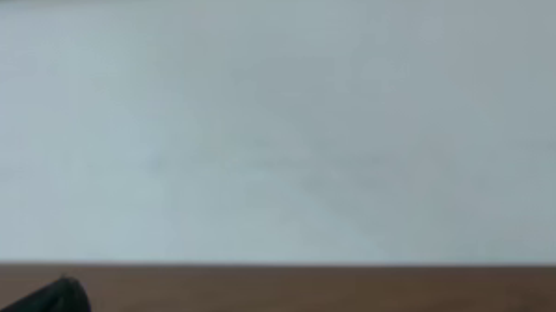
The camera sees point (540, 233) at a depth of 0.65 m.
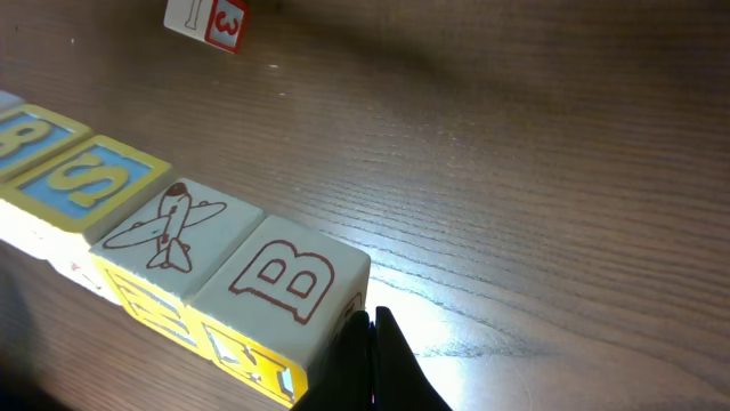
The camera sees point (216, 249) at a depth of 0.09 m.
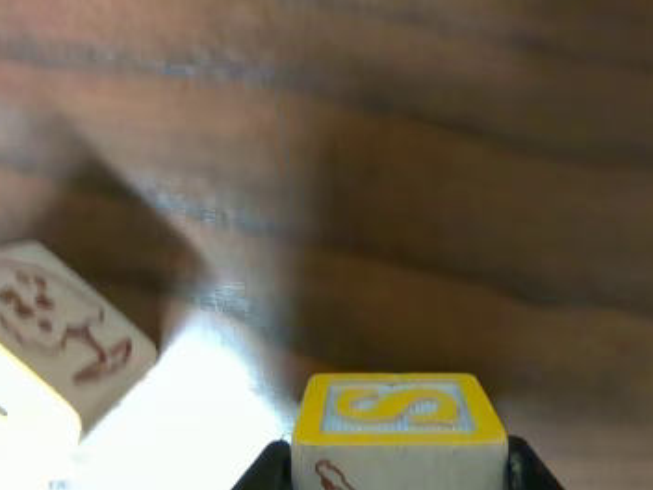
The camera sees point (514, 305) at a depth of 0.11 m.
